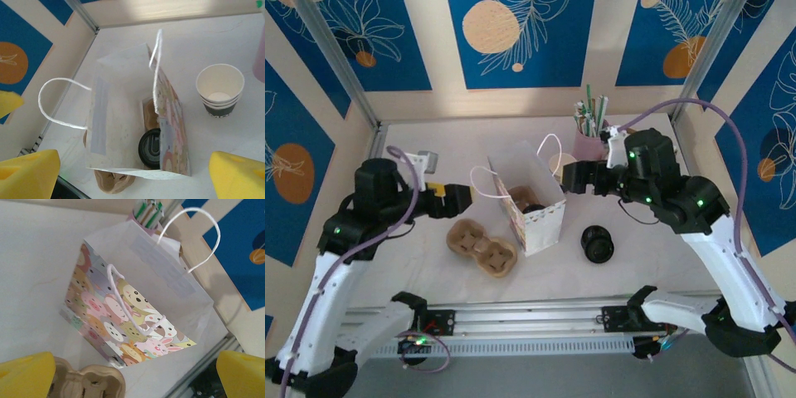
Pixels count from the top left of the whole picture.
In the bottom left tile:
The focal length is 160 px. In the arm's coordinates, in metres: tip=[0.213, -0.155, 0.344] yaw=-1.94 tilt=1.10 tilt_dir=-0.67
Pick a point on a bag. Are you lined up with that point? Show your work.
Bag: at (123, 319)
Spot straight below the gripper: (60, 388)
Offset right in the image ≈ 0.062 m
Offset up in the image ≈ 0.098 m
Image right, in the arm's axes = (cos(yaw), sin(yaw)) = (cos(-1.94), sin(-1.94)) = (-0.361, -0.933)
Image up, in the arm's axes = (-sin(yaw), cos(yaw)) = (0.933, -0.361)
Move = offset right * image right + offset up * image up = 0.062 * (-0.361, -0.933) + 0.098 * (0.933, -0.361) = (0.069, -0.093) m
Target = tip + move = (0.213, -0.155) + (0.069, -0.093) = (0.282, -0.248) m
Distance to move = sqrt(0.069^2 + (-0.093)^2) = 0.116 m
Lined up (within 0.02 m)? 0.116 >= 0.02, so no
